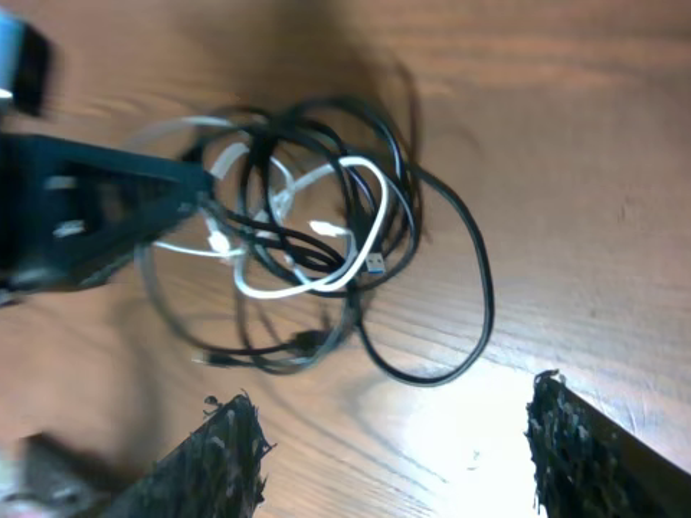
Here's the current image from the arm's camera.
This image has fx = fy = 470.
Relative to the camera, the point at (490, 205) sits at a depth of 28.5 cm.
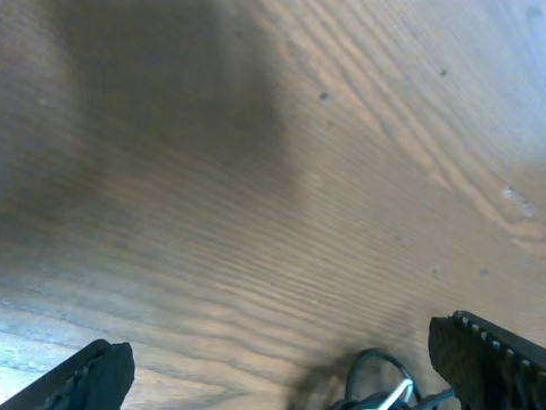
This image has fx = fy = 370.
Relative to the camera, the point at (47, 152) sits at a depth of 14.2 cm.
